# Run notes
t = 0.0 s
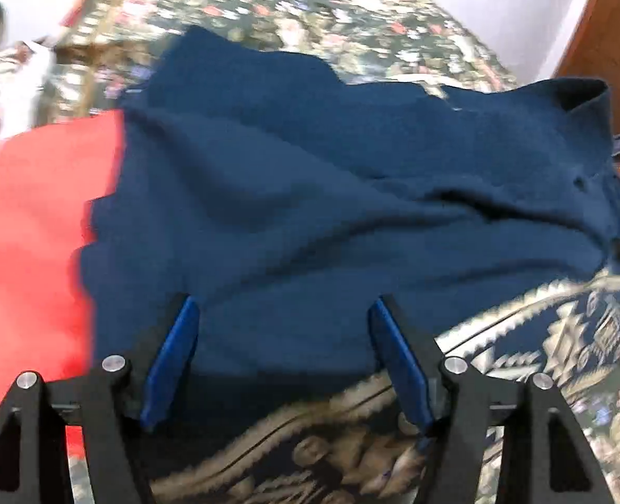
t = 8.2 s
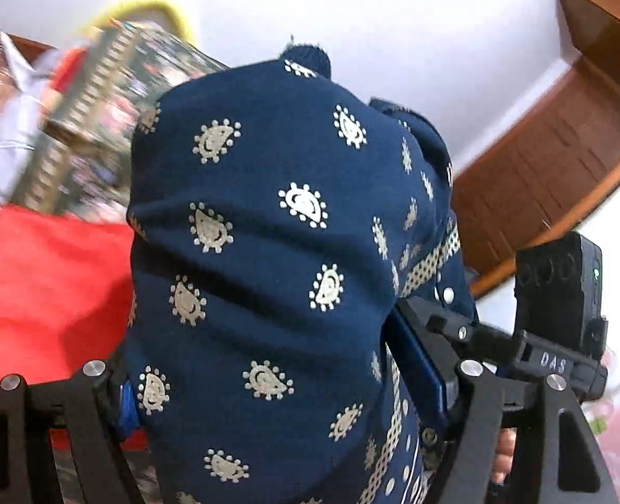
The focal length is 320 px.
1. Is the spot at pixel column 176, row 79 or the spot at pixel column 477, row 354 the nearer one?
the spot at pixel column 477, row 354
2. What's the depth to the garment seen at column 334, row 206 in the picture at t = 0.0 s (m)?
about 0.120 m
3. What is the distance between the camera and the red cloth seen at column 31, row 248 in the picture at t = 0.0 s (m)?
about 0.115 m
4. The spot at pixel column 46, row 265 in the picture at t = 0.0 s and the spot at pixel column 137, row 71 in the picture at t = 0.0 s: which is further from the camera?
the spot at pixel column 137, row 71 in the picture at t = 0.0 s
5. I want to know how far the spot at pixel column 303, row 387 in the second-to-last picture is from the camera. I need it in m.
about 0.102 m
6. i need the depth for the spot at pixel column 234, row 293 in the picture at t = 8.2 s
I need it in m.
about 0.082 m
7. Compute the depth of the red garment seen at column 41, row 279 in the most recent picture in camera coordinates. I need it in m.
about 0.214 m
